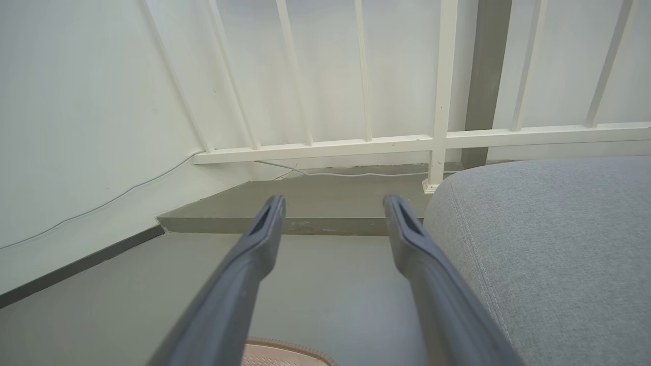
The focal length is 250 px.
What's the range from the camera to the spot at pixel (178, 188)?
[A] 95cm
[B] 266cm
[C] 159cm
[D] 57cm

[A]

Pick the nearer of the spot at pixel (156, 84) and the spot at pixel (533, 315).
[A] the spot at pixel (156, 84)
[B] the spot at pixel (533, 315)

[B]

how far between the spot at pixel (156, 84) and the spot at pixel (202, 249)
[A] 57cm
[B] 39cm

[A]

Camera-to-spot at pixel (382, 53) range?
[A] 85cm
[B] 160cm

[A]

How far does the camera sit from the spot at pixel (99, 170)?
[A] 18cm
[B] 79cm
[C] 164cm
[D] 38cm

[B]

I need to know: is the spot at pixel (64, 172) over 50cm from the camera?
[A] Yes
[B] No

[A]

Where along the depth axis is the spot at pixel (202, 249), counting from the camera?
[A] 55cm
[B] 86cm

[B]

